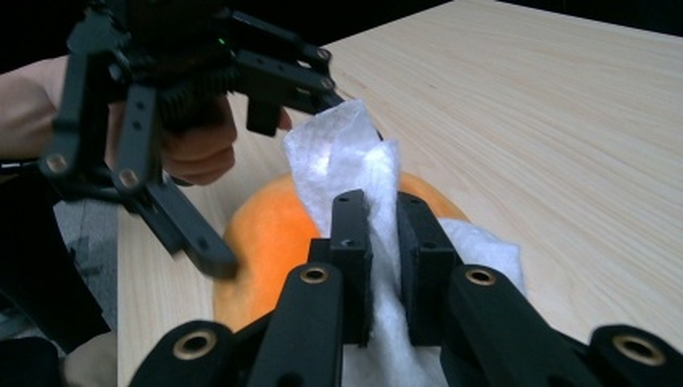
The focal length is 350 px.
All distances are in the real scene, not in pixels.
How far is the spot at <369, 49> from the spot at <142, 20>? roughly 0.410 metres
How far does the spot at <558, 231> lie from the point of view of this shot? roughly 0.225 metres
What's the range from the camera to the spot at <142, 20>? roughly 0.143 metres
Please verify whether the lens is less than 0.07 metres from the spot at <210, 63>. no
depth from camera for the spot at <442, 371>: roughly 0.079 metres
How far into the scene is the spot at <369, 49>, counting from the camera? roughly 0.509 metres
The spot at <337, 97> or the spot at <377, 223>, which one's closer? the spot at <377, 223>
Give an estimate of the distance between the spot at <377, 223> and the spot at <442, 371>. roughly 0.039 metres
